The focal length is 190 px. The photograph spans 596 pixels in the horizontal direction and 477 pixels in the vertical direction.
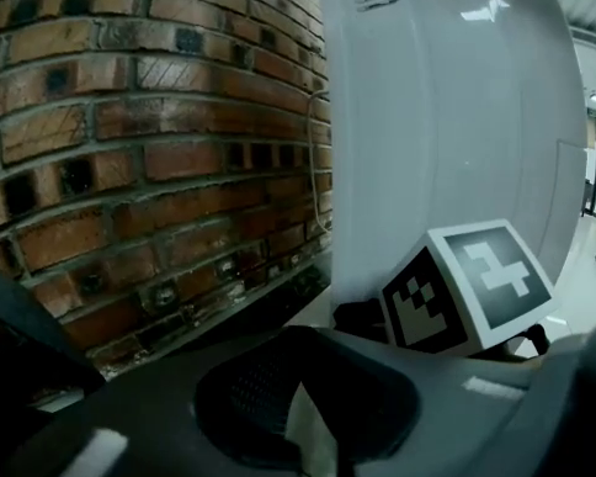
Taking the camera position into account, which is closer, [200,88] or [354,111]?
[354,111]

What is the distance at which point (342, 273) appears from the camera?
0.26 meters

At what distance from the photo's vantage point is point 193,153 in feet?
0.74

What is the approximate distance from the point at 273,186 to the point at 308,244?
185 millimetres

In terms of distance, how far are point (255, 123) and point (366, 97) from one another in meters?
0.20

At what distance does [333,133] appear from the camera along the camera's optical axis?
0.660 feet

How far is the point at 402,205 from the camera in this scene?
0.18 meters

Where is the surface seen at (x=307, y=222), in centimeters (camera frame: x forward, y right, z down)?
(45.3, 2.3, -3.9)

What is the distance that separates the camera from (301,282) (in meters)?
0.45

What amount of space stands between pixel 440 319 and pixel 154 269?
0.978ft

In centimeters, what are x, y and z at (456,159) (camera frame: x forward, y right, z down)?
(13.3, 14.5, -7.2)

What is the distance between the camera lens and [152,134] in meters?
0.18

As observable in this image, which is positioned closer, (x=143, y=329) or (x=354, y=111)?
(x=354, y=111)

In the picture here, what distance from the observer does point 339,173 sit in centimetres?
21.4

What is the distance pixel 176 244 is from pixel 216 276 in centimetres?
8.7

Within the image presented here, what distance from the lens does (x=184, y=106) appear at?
19.5 centimetres

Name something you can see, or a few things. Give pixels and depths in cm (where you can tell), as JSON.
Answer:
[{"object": "bricks", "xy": [113, 142]}, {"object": "dispenser", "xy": [446, 94], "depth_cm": 11.6}]

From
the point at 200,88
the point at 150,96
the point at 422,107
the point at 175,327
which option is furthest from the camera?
the point at 175,327
